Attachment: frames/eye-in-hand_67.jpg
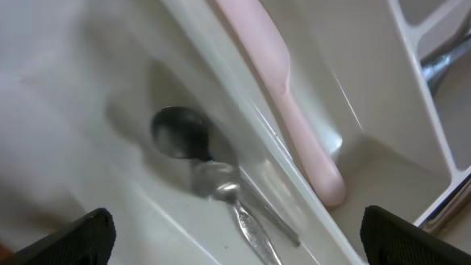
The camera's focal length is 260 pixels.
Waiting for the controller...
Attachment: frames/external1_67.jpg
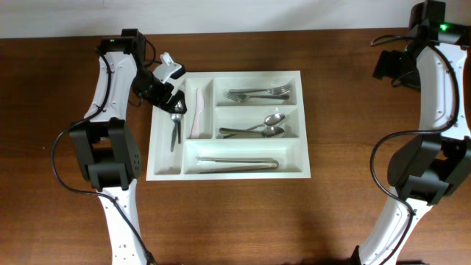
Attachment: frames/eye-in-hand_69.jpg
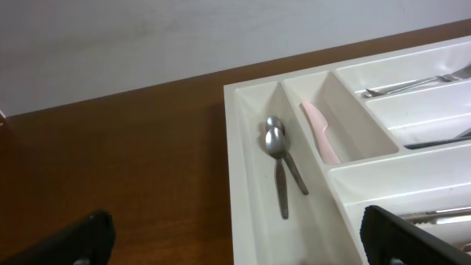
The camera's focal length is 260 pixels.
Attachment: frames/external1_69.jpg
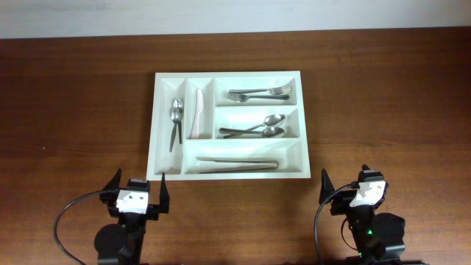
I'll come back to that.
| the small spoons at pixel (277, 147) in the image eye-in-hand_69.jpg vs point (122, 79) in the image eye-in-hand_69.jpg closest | the small spoons at pixel (277, 147) in the image eye-in-hand_69.jpg |
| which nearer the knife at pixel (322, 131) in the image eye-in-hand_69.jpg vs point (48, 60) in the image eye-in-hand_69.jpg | the knife at pixel (322, 131) in the image eye-in-hand_69.jpg |
